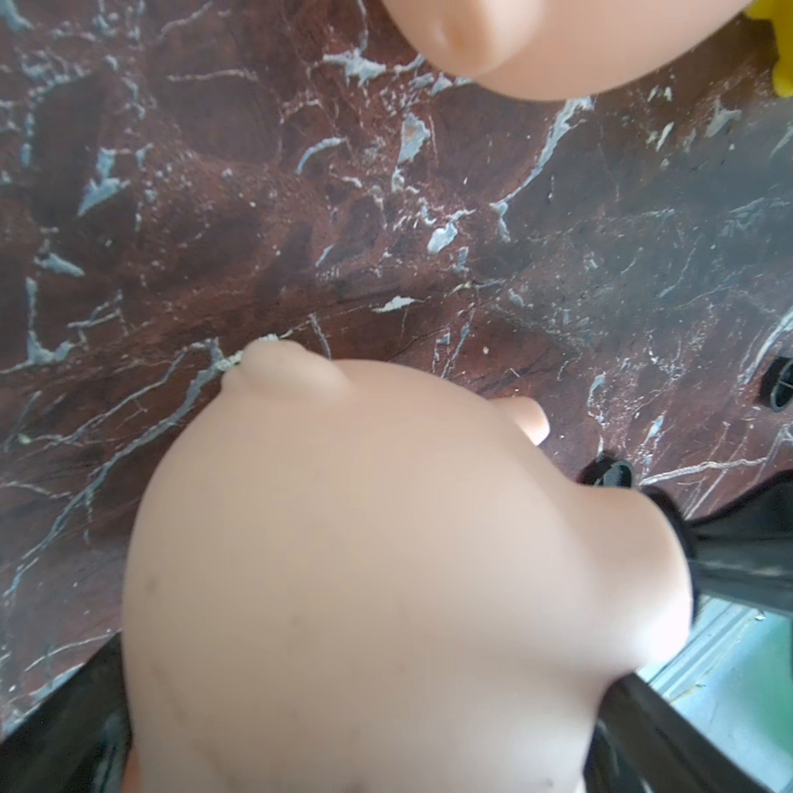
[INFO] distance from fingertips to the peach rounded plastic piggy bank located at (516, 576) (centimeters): 4.4
